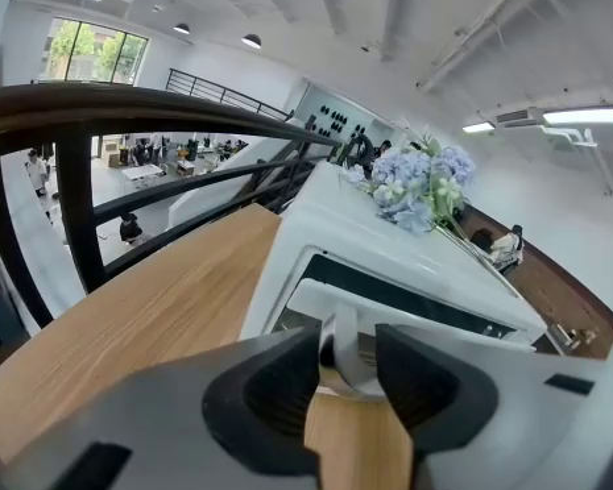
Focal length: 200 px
- the depth at the surface at (x=371, y=58) in centimetres?
= 395
- Which has more distance from the camera: the surface at (x=227, y=221) or the surface at (x=334, y=45)?
= surface at (x=334, y=45)
- What's the z-distance of the surface at (x=425, y=65) from the camera in centimetres?
= 293
- Depth reading at the surface at (x=404, y=94) in centimetres?
= 424
- What's the camera's distance to the surface at (x=411, y=99) in centimetres?
= 424
- Now find how far the surface at (x=411, y=99) is from the surface at (x=425, y=65). Report lengths in centimetres.
= 136
- What's the camera depth reading for the surface at (x=357, y=75) in centimetres?
= 436
- If you measured straight from the surface at (x=404, y=94) to the surface at (x=371, y=58) with a ruler, what would you get in centimetres?
= 141
